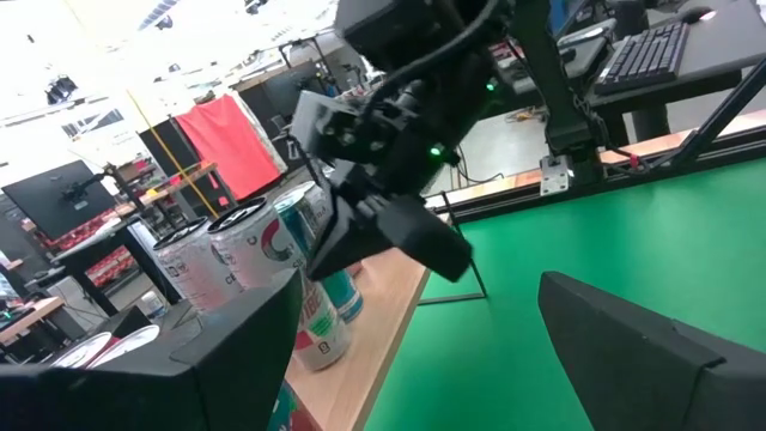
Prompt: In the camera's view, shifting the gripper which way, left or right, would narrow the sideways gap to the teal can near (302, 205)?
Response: left

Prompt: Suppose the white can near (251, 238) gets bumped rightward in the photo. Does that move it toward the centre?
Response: yes

